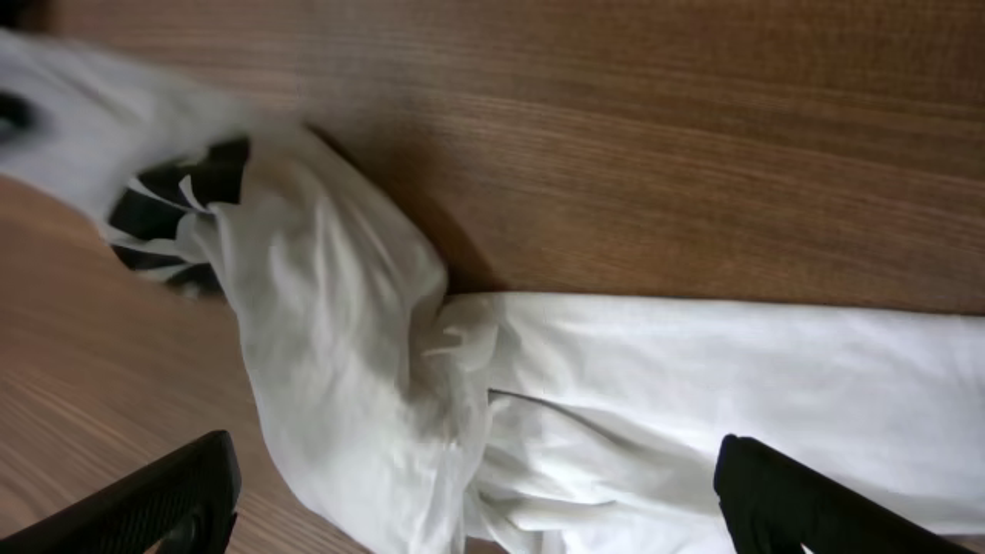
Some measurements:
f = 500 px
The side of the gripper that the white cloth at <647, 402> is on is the right.
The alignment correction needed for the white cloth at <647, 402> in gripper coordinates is 7.5 cm to the right and 8.3 cm down.
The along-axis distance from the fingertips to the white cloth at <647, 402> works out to 12.0 cm.
